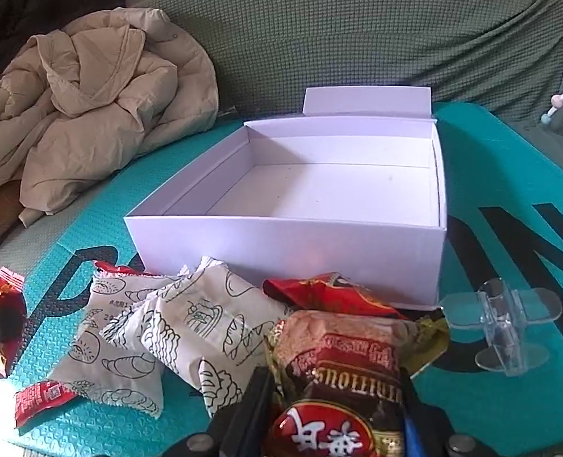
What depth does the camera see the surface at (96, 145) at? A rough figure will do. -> Approximately 52 cm.
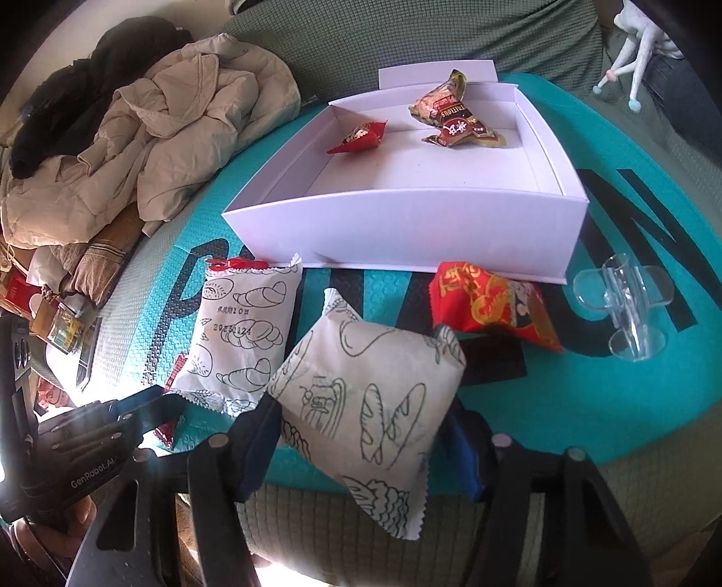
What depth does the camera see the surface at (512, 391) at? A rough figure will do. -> Approximately 11 cm.
